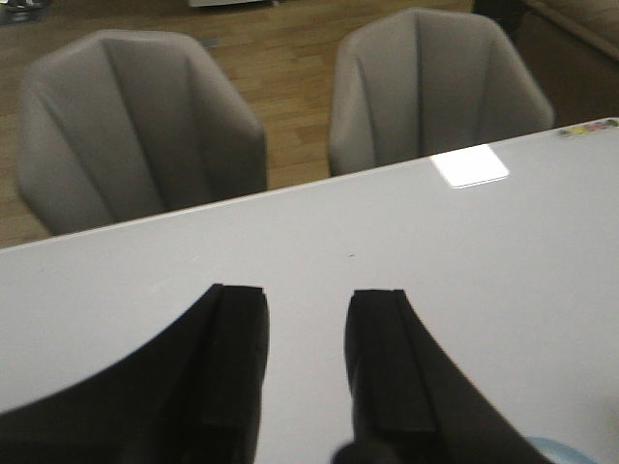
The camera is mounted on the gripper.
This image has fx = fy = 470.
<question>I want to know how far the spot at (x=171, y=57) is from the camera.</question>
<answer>~951 mm</answer>
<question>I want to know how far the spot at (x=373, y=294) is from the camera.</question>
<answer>~115 mm</answer>
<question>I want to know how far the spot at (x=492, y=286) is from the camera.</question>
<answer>~705 mm</answer>
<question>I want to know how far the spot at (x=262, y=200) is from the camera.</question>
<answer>~843 mm</answer>
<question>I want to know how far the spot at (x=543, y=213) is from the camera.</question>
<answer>~801 mm</answer>
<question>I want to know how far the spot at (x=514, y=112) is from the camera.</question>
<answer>~986 mm</answer>
